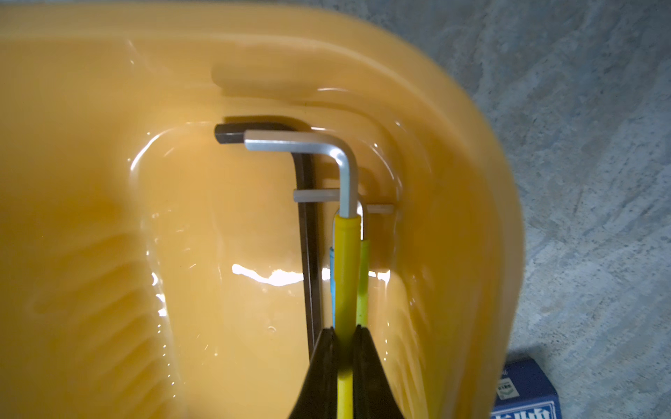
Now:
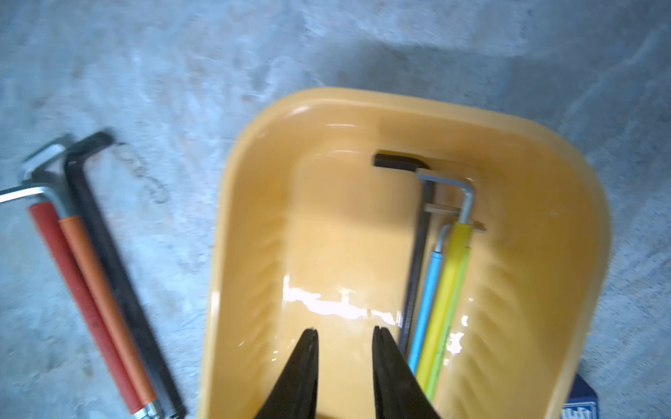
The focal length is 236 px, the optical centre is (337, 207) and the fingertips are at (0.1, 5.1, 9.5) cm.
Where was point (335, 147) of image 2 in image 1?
[170, 124]
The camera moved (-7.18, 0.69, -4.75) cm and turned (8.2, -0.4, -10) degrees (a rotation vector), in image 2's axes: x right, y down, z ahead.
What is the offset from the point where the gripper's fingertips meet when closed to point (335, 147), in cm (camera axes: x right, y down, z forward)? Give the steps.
In image 1: (170, 124)
Lens distortion: small
Without the rotation = (170, 124) rotated by (-8.2, 0.4, 10) degrees = (193, 135)
Disparity in x = 193 − 335 = -142 px
Pixels from centre = 193 − 337 = -144 px
Depth = (focal length × move right − pixels from centre × move ahead) / disparity = (236 × (-7.18) − (-144) × (-4.75)) / (-142) = (-1694.48 − 684) / (-142) = -2378.48 / (-142) = 16.7 cm
Right of the camera ≈ -0.1 cm
Down from the camera ≈ -4.0 cm
From the fingertips = (right, down, depth) − fingertips = (-0.1, -4.0, 16.7) − (0.1, 5.1, 9.5) = (-0.2, -9.1, 7.2) cm
Between the fingers? no
